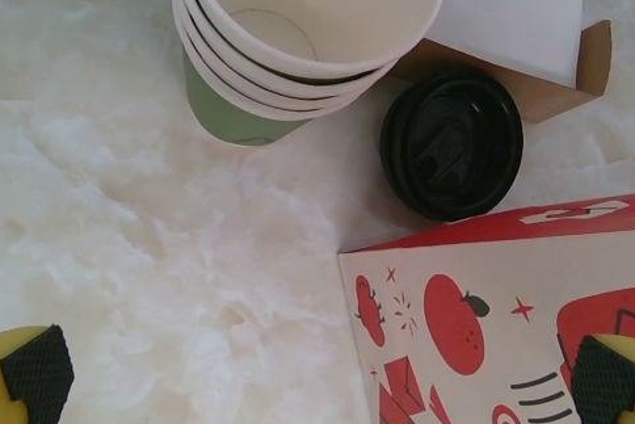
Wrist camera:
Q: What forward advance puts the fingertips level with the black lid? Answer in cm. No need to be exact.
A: 23 cm
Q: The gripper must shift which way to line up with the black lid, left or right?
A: Right
